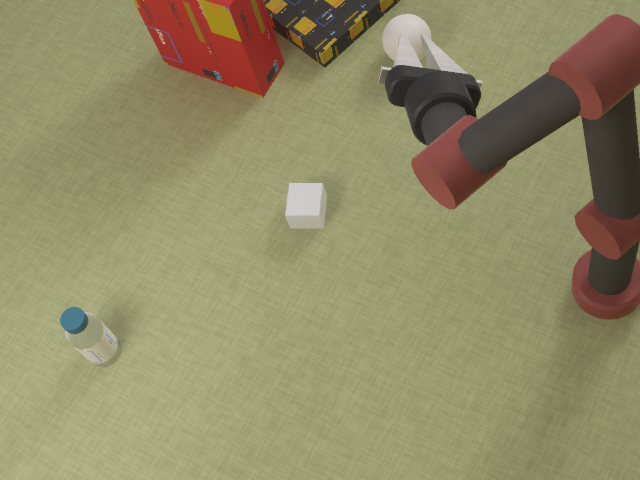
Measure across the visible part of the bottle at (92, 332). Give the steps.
True size: about 4.2 cm
Opposite edges: (77, 349), (102, 323)
Size in the image = sqrt((102 - 77)^2 + (349 - 323)^2) = 36 px
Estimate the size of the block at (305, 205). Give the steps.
True size: about 5.7 cm
Opposite edges: (305, 227), (306, 183)
Size in the image = sqrt((306 - 305)^2 + (227 - 183)^2) = 44 px
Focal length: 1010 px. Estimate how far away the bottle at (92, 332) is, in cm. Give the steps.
Depth = focal length * true size / size in the image = 1010 * 4.2 / 36 = 117.8 cm
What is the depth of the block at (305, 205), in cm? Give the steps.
Depth = focal length * true size / size in the image = 1010 * 5.7 / 44 = 130.8 cm
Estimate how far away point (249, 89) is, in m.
1.423
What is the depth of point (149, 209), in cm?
137.3
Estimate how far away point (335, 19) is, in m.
1.427
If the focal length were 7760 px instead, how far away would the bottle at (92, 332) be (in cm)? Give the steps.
Depth = focal length * true size / size in the image = 7760 * 4.2 / 36 = 905.3 cm
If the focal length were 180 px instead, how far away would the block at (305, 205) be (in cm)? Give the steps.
Depth = focal length * true size / size in the image = 180 * 5.7 / 44 = 23.3 cm
